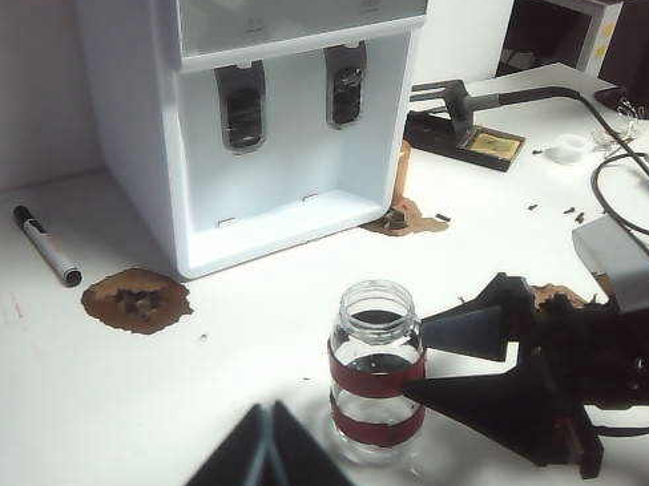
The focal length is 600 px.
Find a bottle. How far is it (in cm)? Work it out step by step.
Pixel: (377, 351)
Opposite edges: (332, 373), (425, 371)
Span in pixels = sqrt((425 - 332)**2 + (373 - 371)**2) = 93 px
Actual span ~ 6.0 cm
Distance from the camera = focal length * actual span / span in pixels = 600 * 6.0 / 93 = 38.7 cm
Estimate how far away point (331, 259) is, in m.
0.620
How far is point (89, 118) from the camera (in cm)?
73.1
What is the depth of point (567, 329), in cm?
36.7
